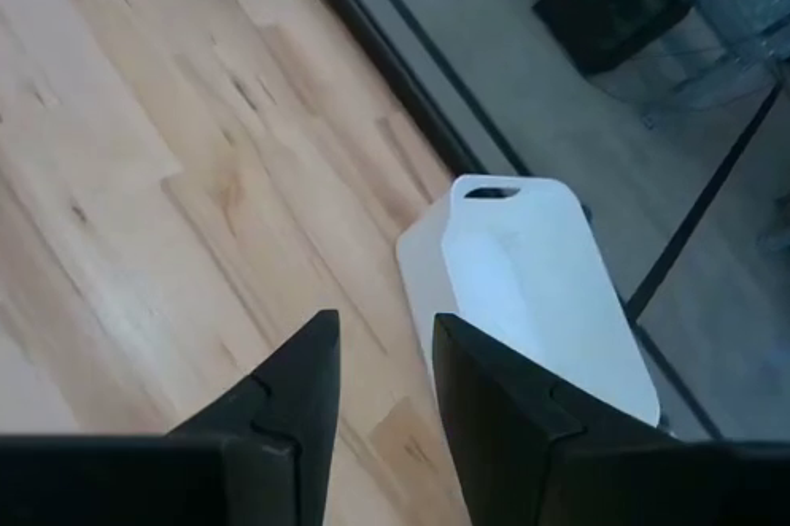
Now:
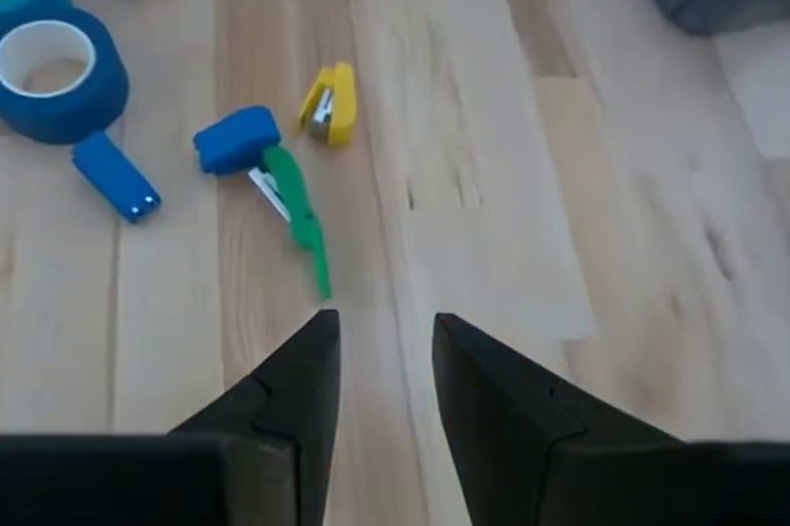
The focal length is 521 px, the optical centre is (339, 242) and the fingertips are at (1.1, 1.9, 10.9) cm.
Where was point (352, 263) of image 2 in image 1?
out of view
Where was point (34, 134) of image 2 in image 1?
out of view
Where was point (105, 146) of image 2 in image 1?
out of view
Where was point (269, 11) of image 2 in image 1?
out of view
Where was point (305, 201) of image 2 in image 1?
out of view
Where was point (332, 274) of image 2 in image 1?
out of view
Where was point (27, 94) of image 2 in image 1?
out of view
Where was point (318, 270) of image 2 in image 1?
out of view
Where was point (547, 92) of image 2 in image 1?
[88, 9]
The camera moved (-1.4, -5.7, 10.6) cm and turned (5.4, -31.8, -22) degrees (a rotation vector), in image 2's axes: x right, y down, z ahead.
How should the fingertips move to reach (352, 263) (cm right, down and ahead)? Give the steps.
Same point in image 1: out of view, so can't triangulate
Estimated depth ≈ 24.4 cm
Right of the camera = (x - centre x) · depth / focal length = (352 - 339) · 24.4 / 521 = 0.6 cm
Down from the camera = (y - centre y) · depth / focal length = (263 - 242) · 24.4 / 521 = 1.0 cm
From the fingertips = (right, down, depth) - fingertips = (0.6, 1.0, 24.4) - (1.1, 1.9, 10.9) = (-0.5, -0.9, 13.5) cm
Would closing now pinch that exact spot? no
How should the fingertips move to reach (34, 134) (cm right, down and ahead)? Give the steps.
Same point in image 1: out of view, so can't triangulate
Estimated depth ≈ 23.7 cm
Right of the camera ≈ -14.0 cm
Down from the camera ≈ -5.0 cm
From the fingertips = (right, down, depth) - fingertips = (-14.0, -5.0, 23.7) - (1.1, 1.9, 10.9) = (-15.1, -6.9, 12.8) cm
Would closing now pinch that exact spot? no
